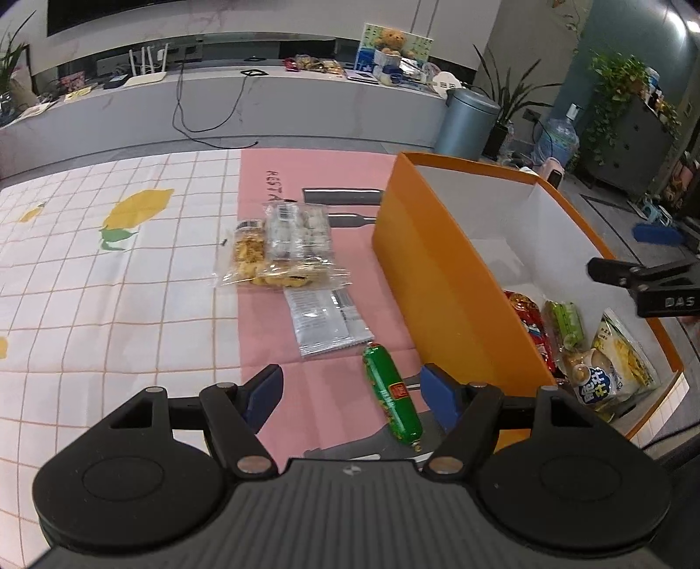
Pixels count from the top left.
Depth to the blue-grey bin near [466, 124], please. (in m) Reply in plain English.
1.313m from the camera.

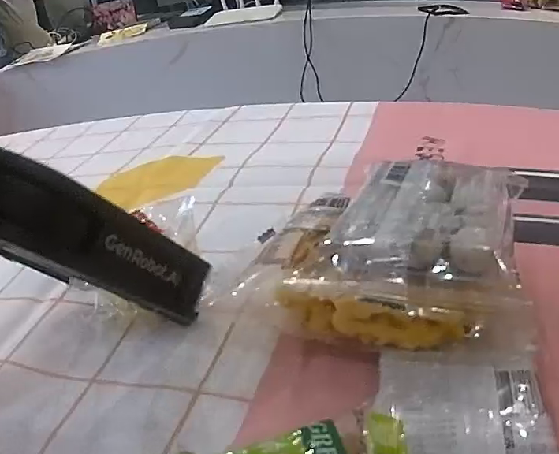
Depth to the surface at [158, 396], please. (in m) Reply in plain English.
0.201m from the camera.

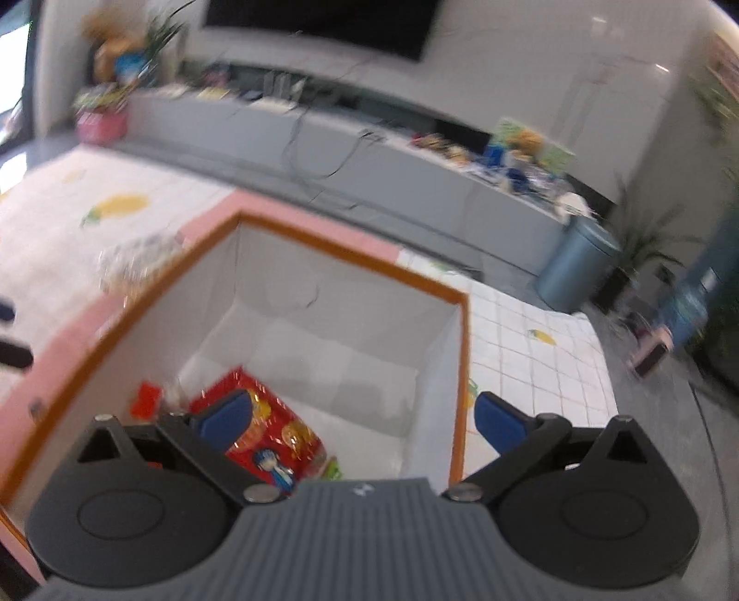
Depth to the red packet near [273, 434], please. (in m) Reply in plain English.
0.230m from the camera.

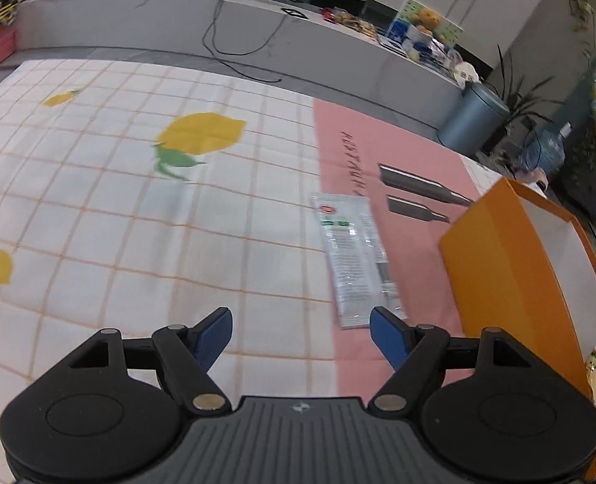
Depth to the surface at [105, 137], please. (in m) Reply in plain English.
0.261m from the camera.

